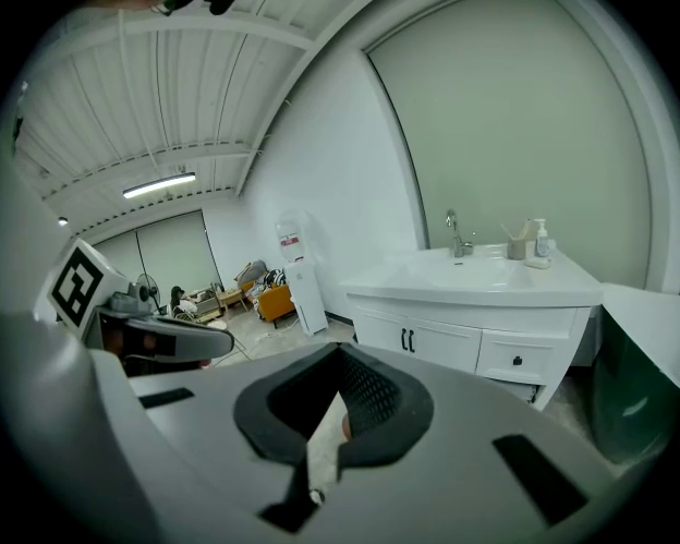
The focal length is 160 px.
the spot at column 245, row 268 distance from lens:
3.40 meters
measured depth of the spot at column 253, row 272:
3.41 meters
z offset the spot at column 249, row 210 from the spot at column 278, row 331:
1.34 meters
